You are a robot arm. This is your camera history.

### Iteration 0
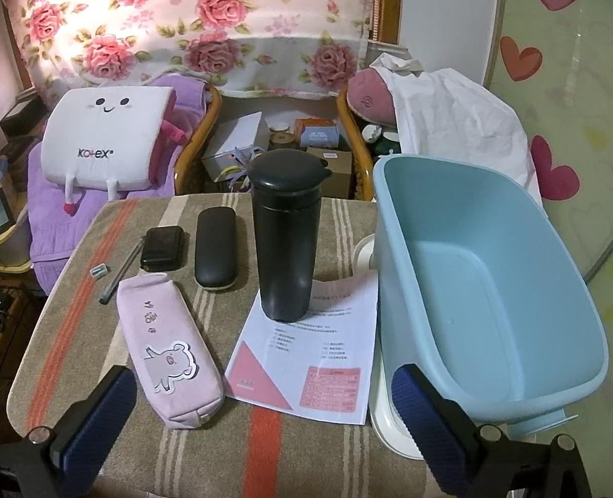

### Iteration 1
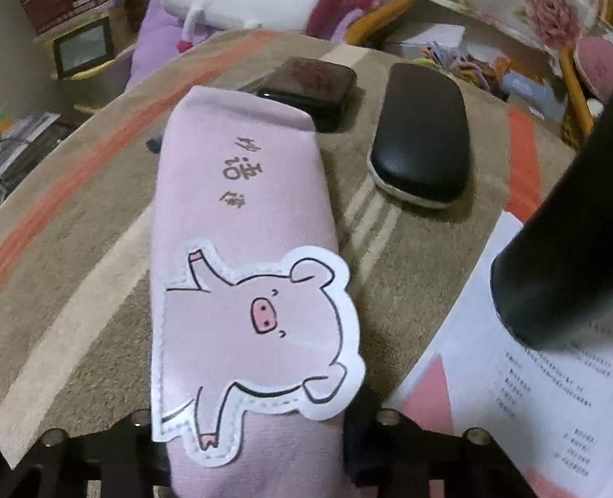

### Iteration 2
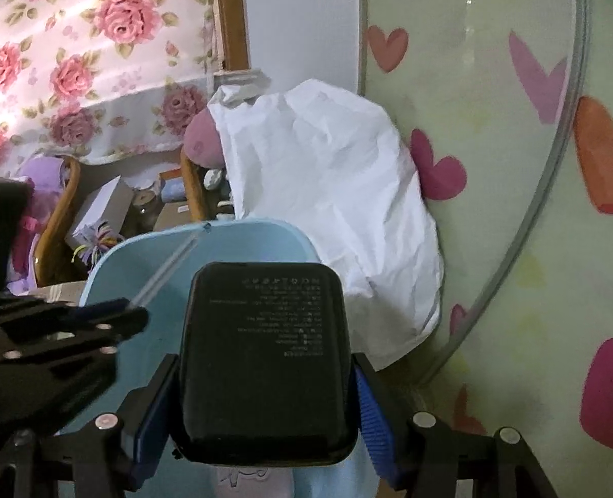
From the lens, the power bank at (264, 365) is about 95 mm away.
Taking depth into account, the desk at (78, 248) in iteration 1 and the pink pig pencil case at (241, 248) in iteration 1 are 119 mm apart.
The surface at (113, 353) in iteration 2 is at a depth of 132 mm.
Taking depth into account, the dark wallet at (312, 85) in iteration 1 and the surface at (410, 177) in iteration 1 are 102 mm apart.
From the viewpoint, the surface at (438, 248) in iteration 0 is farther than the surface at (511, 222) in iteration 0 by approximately 83 mm.
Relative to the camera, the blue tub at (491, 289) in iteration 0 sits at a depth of 435 mm.
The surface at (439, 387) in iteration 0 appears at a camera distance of 184 mm.
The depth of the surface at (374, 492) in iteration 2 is 157 mm.
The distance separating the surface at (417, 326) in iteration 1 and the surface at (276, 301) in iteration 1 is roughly 76 mm.
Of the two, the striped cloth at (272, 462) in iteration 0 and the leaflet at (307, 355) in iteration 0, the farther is the leaflet.
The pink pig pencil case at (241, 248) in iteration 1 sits 100 mm from the camera.
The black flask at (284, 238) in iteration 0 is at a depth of 287 mm.
